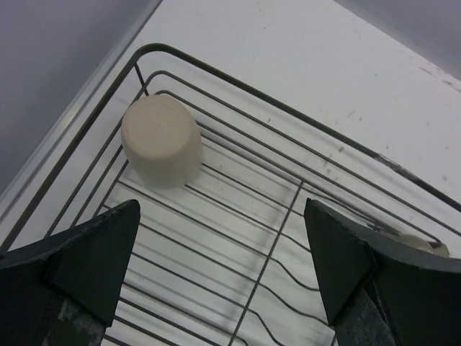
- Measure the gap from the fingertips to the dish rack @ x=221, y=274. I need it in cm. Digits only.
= 20.2
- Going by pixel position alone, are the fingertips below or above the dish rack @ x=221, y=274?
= Above.
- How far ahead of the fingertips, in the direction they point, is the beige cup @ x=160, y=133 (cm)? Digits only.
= 8.5
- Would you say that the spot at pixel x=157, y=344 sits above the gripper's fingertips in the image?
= No.
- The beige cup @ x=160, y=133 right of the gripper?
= No.
